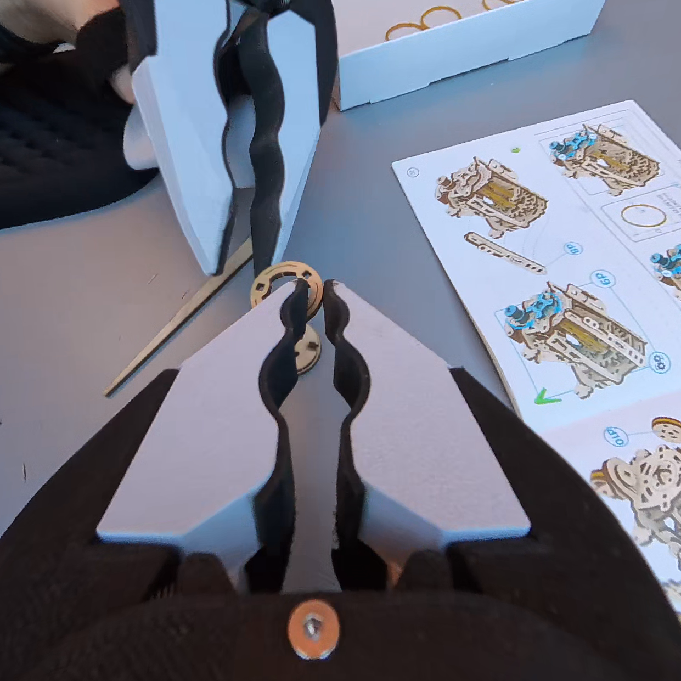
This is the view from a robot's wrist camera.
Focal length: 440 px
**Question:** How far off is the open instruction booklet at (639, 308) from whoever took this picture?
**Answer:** about 19.2 cm

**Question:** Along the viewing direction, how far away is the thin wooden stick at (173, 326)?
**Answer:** about 19.9 cm

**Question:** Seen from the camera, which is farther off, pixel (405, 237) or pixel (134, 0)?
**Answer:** pixel (405, 237)

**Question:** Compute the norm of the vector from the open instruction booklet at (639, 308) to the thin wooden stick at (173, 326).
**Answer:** about 20.2 cm

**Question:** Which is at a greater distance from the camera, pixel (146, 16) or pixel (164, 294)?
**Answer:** pixel (164, 294)

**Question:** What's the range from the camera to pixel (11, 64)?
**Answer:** about 23.6 cm

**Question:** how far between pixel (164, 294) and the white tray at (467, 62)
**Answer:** about 22.0 cm

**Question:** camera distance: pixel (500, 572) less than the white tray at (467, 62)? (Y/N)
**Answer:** Y

